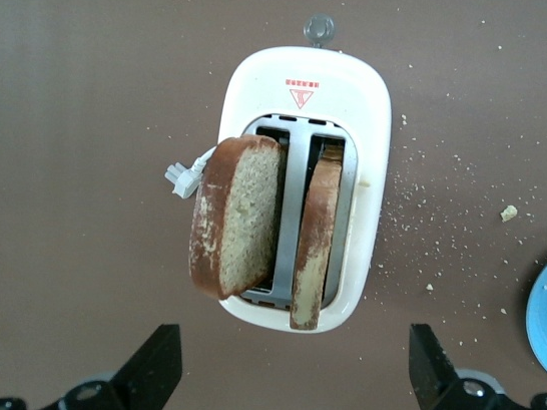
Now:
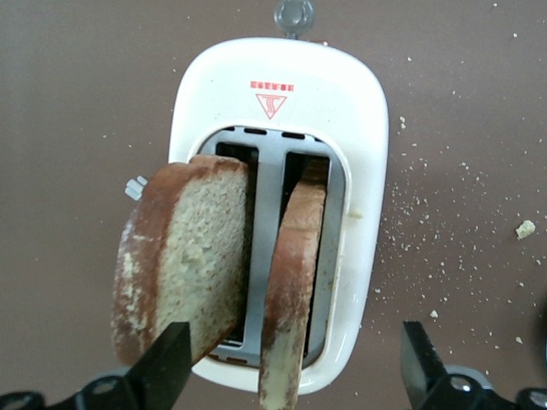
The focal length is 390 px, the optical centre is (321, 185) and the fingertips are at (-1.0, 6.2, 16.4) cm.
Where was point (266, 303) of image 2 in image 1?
[300, 236]
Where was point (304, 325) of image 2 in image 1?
[327, 255]
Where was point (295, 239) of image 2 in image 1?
[321, 192]
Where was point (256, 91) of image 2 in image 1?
[290, 87]
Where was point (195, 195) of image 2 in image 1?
[248, 161]
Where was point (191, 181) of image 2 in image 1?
[246, 150]
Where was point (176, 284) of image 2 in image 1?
[233, 224]
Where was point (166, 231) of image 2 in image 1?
[231, 182]
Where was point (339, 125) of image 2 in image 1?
[353, 114]
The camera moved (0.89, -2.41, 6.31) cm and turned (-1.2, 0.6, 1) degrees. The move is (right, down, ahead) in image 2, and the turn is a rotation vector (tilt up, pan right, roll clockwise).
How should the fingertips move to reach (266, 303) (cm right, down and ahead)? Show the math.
Match in image 1: (300, 236)
Lens distortion: small
Without the rotation = (300, 236) rotated by (1.2, -0.6, -1) degrees = (297, 228)
Shift in y = 228 - 303 = -75 px
Pixels from centre = 228 - 185 = 43 px
Depth = (focal length * move down - pixels from centre * move ahead) / shift = (390 * (-2.41) - 43 * 6.31) / (-75) = (-939.9 - 271.33) / (-75) = -1211.23 / (-75) = 16.1 cm
Right of the camera = (x - centre x) * depth / focal length = (266 - 321) * 16.1 / 390 = -2.3 cm
Down from the camera = (y - centre y) * depth / focal length = (303 - 185) * 16.1 / 390 = 4.9 cm
From the fingertips = (right, down, depth) - fingertips = (-2.3, 4.9, 16.1) - (-1.0, 6.2, 16.4) = (-1.3, -1.3, -0.3) cm
Would closing now pinch that exact spot? maybe
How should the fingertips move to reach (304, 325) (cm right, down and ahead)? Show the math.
Match in image 1: (327, 255)
Lens distortion: small
Without the rotation = (327, 255) rotated by (1.2, -0.6, -1) degrees = (324, 247)
Shift in y = 247 - 325 = -78 px
Pixels from centre = 247 - 185 = 62 px
Depth = (focal length * move down - pixels from centre * move ahead) / shift = (390 * (-2.41) - 62 * 6.31) / (-78) = (-939.9 - 391.22) / (-78) = -1331.12 / (-78) = 17.1 cm
Right of the camera = (x - centre x) * depth / focal length = (304 - 321) * 17.1 / 390 = -0.7 cm
Down from the camera = (y - centre y) * depth / focal length = (325 - 185) * 17.1 / 390 = 6.1 cm
From the fingertips = (right, down, depth) - fingertips = (-0.7, 6.1, 17.1) - (-1.0, 6.2, 16.4) = (0.3, -0.1, 0.7) cm
Would closing now pinch that exact spot? maybe
